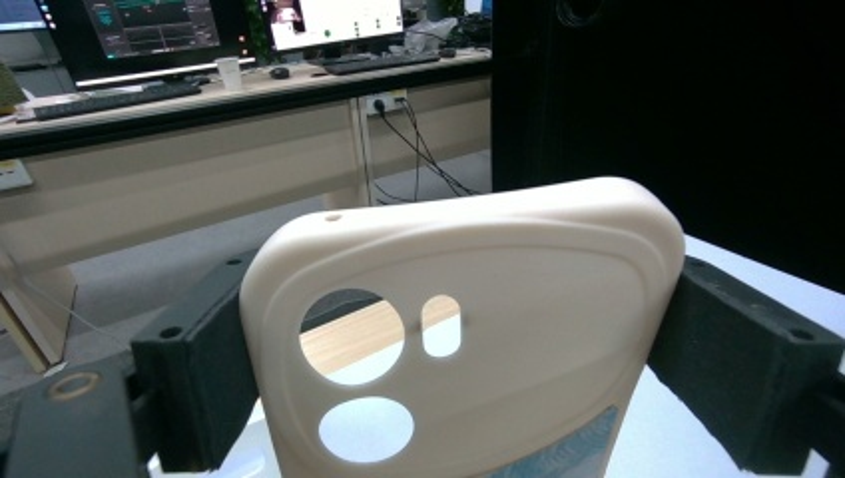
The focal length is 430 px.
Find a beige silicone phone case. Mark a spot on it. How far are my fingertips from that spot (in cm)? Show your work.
Where the fingertips would meet: pixel (458, 268), depth: about 11.4 cm
Beige silicone phone case: pixel (553, 257), depth: about 7.6 cm
Ahead = object depth - fingertip depth = 7.6 - 11.4 = -3.8 cm
Right of the fingertips: about 1.4 cm
Down from the fingertips: about -0.4 cm
Distance = sqrt(ahead^2 + right^2 + down^2) = sqrt((-3.8)^2 + 1.4^2 + (-0.4)^2) = 4.1 cm
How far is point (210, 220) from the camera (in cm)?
153.3
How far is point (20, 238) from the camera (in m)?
1.266
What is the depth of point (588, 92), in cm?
127.2
